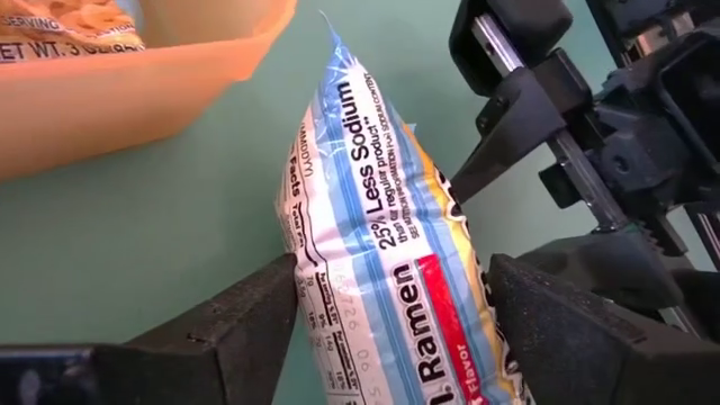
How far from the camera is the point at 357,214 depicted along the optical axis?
0.093 m

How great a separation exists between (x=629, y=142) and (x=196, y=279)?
15.2 cm

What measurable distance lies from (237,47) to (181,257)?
0.070 meters

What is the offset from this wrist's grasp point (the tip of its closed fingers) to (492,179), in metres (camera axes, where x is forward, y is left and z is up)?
(0.030, -0.039, 0.029)

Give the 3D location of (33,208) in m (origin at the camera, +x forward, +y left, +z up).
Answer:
(0.097, 0.089, -0.001)

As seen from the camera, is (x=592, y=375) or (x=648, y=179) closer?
(x=592, y=375)

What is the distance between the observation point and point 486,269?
0.630 ft

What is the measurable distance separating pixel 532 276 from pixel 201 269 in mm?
98

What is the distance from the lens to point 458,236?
0.095 meters

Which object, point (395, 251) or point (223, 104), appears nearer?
point (395, 251)

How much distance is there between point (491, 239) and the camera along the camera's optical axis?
200mm

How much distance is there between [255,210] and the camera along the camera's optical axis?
5.17 inches

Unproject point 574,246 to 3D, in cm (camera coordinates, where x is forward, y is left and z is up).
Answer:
(13.3, -7.7, -1.5)

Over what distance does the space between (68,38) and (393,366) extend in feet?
0.358

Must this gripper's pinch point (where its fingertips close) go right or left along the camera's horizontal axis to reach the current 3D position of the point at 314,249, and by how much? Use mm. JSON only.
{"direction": "left", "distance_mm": 23}

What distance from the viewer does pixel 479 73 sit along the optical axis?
0.184 m

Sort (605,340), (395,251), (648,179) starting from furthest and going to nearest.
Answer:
(648,179) > (395,251) > (605,340)

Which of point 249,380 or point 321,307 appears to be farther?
point 321,307

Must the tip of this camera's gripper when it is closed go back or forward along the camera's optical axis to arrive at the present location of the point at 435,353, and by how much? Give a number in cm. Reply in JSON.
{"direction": "back", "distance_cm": 2.2}

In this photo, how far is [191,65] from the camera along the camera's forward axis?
0.076m

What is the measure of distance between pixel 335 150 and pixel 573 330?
0.067 meters

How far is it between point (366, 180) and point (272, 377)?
52 mm

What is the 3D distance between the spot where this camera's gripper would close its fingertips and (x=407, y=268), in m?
0.021

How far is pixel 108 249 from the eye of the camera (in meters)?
0.105

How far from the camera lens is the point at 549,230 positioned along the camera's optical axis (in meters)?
0.235

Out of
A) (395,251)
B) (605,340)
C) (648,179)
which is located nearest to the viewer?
(605,340)

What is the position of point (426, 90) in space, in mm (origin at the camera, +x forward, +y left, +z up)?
(195, -34, 62)
